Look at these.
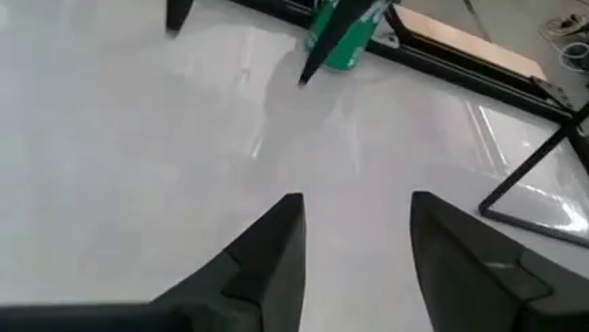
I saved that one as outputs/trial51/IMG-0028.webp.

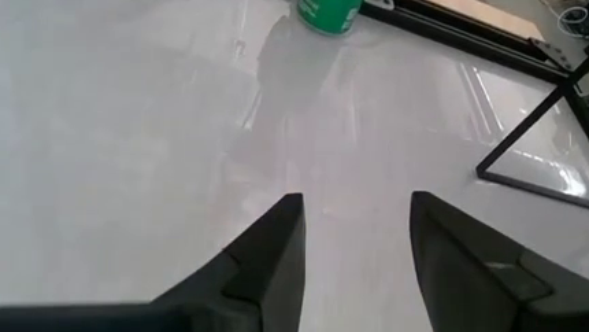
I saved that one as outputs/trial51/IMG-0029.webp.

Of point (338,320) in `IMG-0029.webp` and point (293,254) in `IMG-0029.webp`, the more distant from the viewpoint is point (338,320) in `IMG-0029.webp`.
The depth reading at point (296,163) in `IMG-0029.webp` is 36 cm.
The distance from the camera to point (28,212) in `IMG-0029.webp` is 26 cm.
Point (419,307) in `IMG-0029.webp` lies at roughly 31 cm from the camera.
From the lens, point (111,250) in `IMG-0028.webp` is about 28 cm away.
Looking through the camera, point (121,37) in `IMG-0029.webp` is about 38 cm away.
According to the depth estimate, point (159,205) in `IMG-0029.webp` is 29 cm from the camera.
